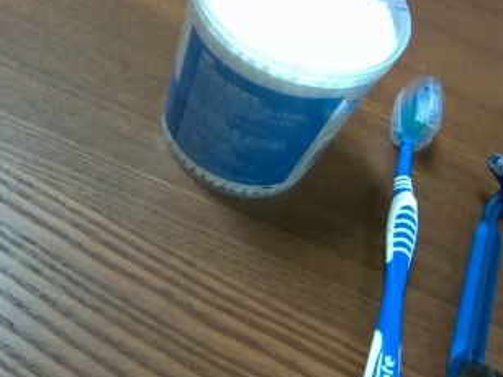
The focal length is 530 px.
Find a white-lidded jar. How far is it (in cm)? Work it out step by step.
Pixel: (264, 102)
Opposite edges: (180, 41), (377, 80)
Apparent size = sqrt((377 - 180)**2 + (80 - 41)**2) = 201 px
Real size ~ 7.2 cm
Distance = focal length * real size / apparent size = 530 * 7.2 / 201 = 19.0 cm
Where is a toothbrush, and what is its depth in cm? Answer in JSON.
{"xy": [420, 99], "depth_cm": 26.5}
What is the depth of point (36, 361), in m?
0.18
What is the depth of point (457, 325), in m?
0.23
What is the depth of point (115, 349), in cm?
19.3
